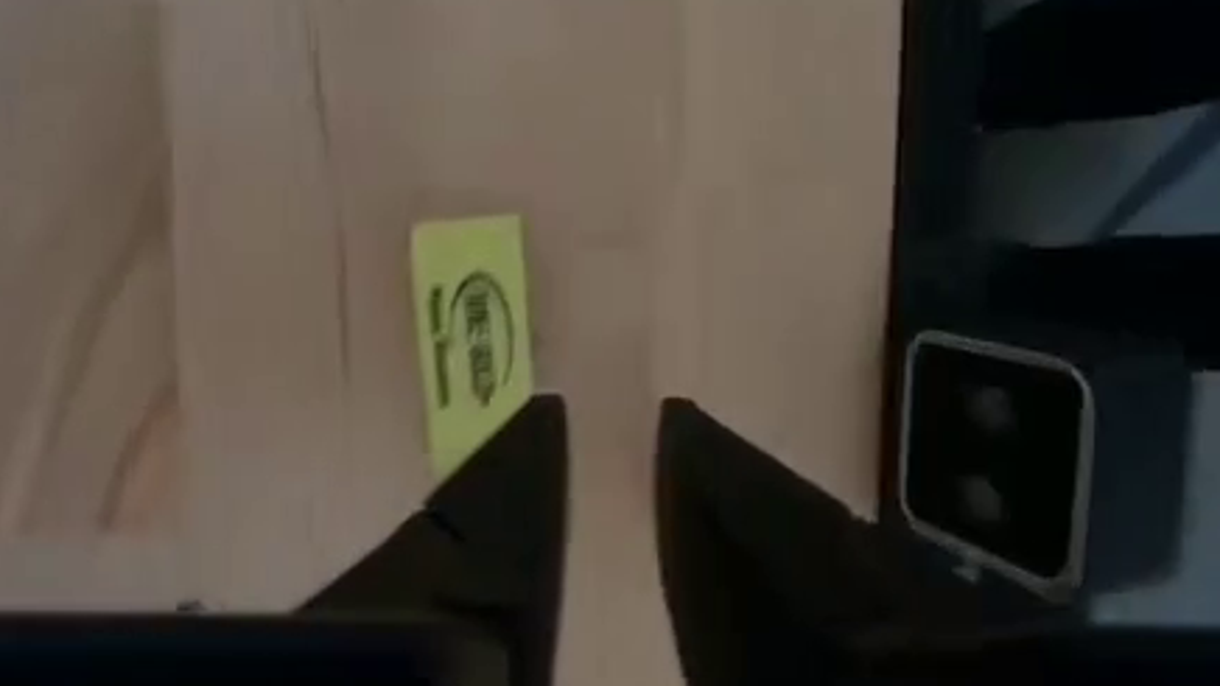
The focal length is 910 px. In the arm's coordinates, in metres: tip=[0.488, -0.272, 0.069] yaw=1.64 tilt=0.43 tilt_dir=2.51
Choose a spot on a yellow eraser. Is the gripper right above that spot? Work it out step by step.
Yellow eraser: pixel (468, 273)
Going straight down, the gripper lands at: (489, 383)
Offset right in the picture ≈ -0.005 m
Offset up in the picture ≈ 0.021 m
Picture right, in the arm's axes = (cos(yaw), sin(yaw)) = (cos(1.64), sin(1.64)) = (-0.069, 0.998)
Picture up, in the arm's axes = (-sin(yaw), cos(yaw)) = (-0.998, -0.069)
Move = offset right * picture right + offset up * picture up = -0.005 * (-0.069, 0.998) + 0.021 * (-0.998, -0.069) = (-0.021, -0.006) m
Target = tip + move = (0.488, -0.272) + (-0.021, -0.006) = (0.467, -0.278) m
Distance to move = sqrt((-0.021)^2 + (-0.006)^2) = 0.022 m
Lined up (within 0.02 m)? 0.022 >= 0.02, so no
